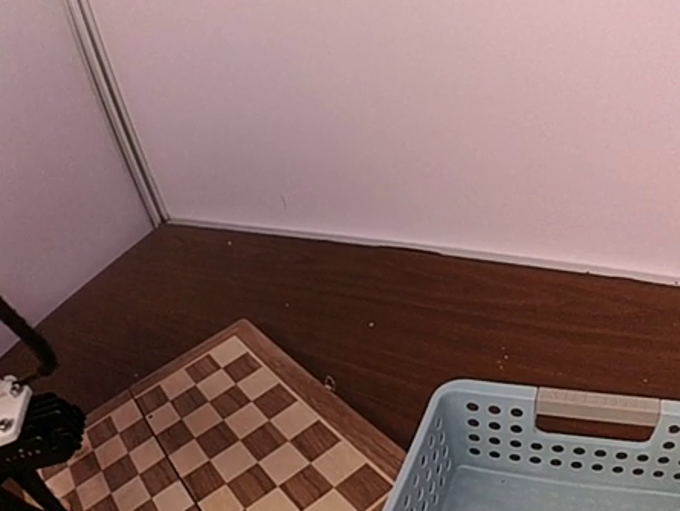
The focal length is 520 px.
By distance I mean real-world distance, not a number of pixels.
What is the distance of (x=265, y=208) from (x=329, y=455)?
46.8 centimetres

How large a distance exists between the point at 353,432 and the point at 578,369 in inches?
7.86

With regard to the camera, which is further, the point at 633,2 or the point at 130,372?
the point at 130,372

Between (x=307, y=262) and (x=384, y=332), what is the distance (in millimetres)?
182

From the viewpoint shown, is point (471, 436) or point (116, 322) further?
point (116, 322)

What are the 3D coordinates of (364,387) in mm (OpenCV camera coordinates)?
(21, 117, 450)

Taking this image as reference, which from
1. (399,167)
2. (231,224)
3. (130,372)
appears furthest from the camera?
(231,224)

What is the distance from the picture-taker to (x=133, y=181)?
88.9 cm

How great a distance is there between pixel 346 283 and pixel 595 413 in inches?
14.04

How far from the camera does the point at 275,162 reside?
704mm

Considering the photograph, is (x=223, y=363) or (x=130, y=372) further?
(x=130, y=372)

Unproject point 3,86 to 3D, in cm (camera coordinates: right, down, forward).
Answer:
(-51.1, -26.0, 64.7)

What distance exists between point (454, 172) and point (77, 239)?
2.037 ft

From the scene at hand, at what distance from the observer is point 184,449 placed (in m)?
0.399

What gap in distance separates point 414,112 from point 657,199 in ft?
0.902

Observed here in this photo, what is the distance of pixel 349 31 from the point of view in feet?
1.758

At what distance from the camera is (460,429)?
0.331 metres

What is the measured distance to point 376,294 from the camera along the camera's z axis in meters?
0.565

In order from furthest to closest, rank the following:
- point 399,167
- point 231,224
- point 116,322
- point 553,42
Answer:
point 231,224 → point 116,322 → point 399,167 → point 553,42

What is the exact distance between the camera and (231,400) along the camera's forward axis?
1.438 feet

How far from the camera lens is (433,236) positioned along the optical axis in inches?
24.77

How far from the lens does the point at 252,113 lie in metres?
0.675

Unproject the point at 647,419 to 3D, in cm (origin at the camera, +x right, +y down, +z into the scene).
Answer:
(18.4, 9.8, 26.3)
